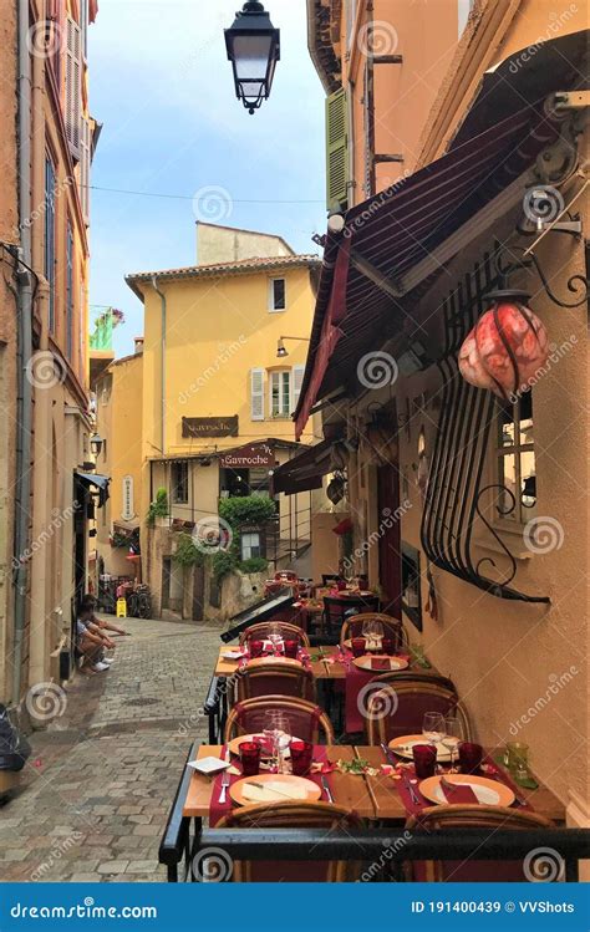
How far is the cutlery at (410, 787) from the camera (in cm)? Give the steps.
Opposite edges: (406, 774), (416, 806)
Physical span ≈ 16.9 cm
Span in pixels = √((416 − 406)² + (806 − 774)²) = 34 px
Focal length ≈ 680 px
Depth = focal length × physical span / span in pixels = 680 × 16.9 / 34 = 338.0 cm
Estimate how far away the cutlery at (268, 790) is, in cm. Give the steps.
Opposite edges: (242, 795), (289, 794)
Physical span ≈ 23.6 cm
Span in pixels = √((289 − 242)² + (795 − 794)²) = 47 px
Depth = focal length × physical span / span in pixels = 680 × 23.6 / 47 = 341.4 cm
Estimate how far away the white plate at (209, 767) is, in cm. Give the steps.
Opposite edges: (192, 770), (228, 762)
Physical span ≈ 19.9 cm
Span in pixels = √((228 − 192)² + (770 − 762)²) = 37 px
Depth = focal length × physical span / span in pixels = 680 × 19.9 / 37 = 365.7 cm
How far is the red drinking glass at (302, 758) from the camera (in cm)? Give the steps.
Opposite edges: (301, 740), (301, 777)
Physical span ≈ 20.1 cm
Span in pixels = 777 − 740 = 37 px
Depth = focal length × physical span / span in pixels = 680 × 20.1 / 37 = 369.4 cm
